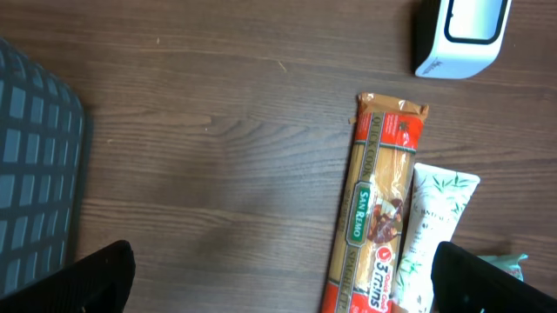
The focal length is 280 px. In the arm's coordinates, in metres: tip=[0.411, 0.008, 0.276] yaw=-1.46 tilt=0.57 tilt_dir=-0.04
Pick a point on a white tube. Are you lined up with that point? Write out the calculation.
White tube: at (444, 186)
Where the gripper would land: (259, 204)
Error right in the image ≈ 0.235 m
Error up in the image ≈ 0.025 m
Image right, in the arm's axes = (cos(yaw), sin(yaw)) = (cos(-1.46), sin(-1.46)) = (0.111, -0.994)
Image up, in the arm's axes = (-sin(yaw), cos(yaw)) = (0.994, 0.111)
Move = error right * image right + error up * image up = 0.235 * (0.111, -0.994) + 0.025 * (0.994, 0.111) = (0.051, -0.231) m
New position = tip + move = (0.411, 0.008) + (0.051, -0.231) = (0.462, -0.223) m
Distance to move = sqrt(0.051^2 + (-0.231)^2) = 0.237 m
Lined up (within 0.02 m)? 0.237 >= 0.02, so no
